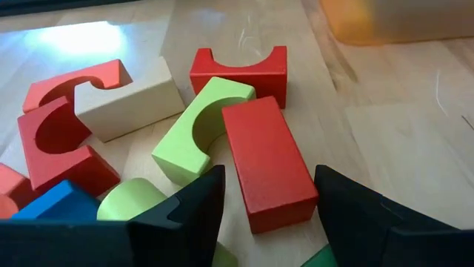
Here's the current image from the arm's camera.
Q1. Does the red bar near (268, 161) stretch wider than 1 centimeter? Reply YES or NO.
A1. YES

Q2. Can you estimate how far the green arch near (198, 127) is from the red bar near (268, 161)? No need to be exact. Answer in a sentence.
A2. That's roughly 5 centimeters.

Q3. how big is the red bar near (268, 161) lengthwise
No need to be exact. Answer in a sentence.
A3. I'd say 6 centimeters.

Q4. Camera distance of the red bar near (268, 161)? No need to be exact. Answer in a sentence.
A4. It's 11 centimeters away.

